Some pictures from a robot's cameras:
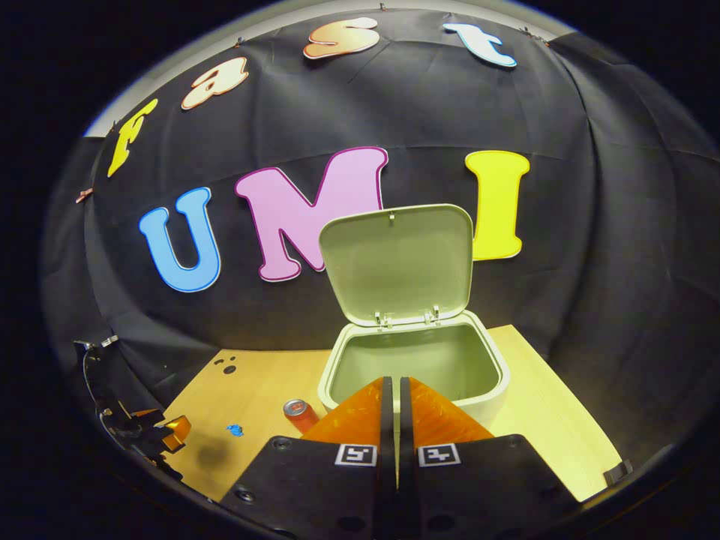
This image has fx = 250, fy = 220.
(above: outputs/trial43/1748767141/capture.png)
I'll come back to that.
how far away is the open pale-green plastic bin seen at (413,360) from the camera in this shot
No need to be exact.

398 mm

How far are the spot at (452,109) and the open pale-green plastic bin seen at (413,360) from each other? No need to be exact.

593 mm

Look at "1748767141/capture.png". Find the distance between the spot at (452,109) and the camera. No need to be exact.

382 mm

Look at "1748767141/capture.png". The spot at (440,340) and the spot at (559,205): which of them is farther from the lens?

the spot at (559,205)

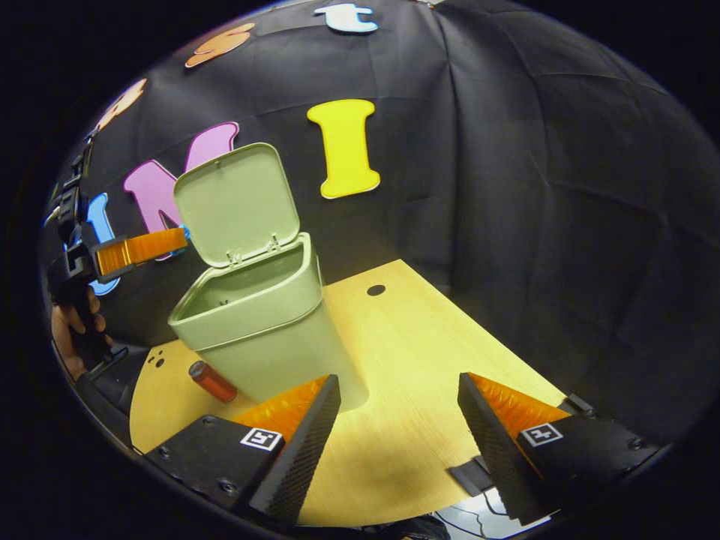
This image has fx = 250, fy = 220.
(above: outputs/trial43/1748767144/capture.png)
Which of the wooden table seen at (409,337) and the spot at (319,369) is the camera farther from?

the wooden table seen at (409,337)

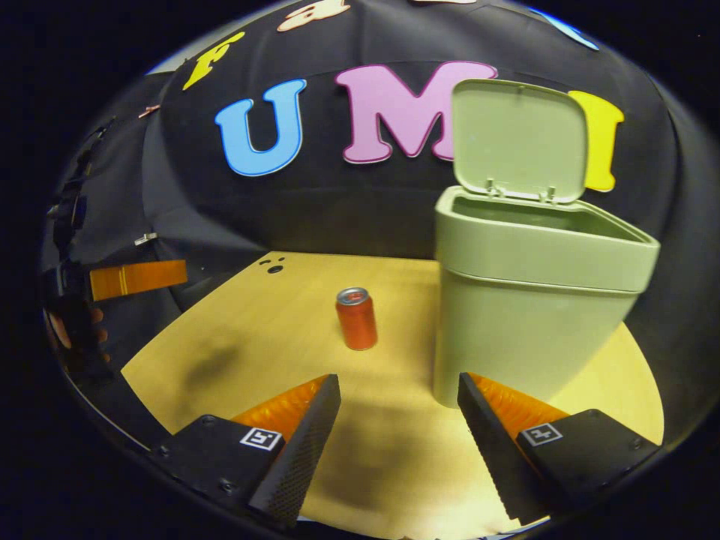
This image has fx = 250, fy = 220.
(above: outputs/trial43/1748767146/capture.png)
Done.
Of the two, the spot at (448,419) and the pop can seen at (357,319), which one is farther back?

the pop can seen at (357,319)

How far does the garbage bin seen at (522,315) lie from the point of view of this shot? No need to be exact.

155 mm

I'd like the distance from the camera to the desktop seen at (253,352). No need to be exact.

429 mm

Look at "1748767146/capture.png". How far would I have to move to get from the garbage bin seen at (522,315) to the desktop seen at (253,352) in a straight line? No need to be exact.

467 mm

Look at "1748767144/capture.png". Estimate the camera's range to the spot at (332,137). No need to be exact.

504 mm

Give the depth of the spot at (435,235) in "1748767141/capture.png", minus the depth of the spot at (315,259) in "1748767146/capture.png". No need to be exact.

-523 mm

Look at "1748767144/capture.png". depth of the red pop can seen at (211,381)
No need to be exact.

384 mm

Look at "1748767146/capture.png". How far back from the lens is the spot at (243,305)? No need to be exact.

596 mm

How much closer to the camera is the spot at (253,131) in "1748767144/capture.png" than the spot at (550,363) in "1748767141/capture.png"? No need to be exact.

197 mm

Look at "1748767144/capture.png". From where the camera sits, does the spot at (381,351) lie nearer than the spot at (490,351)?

no

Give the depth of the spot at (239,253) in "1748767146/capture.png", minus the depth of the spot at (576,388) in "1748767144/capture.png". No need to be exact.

417 mm

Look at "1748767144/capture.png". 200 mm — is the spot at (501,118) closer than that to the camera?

no

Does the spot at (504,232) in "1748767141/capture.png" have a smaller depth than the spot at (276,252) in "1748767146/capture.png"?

yes

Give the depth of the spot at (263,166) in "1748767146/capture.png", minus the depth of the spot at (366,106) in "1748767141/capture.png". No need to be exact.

181 mm

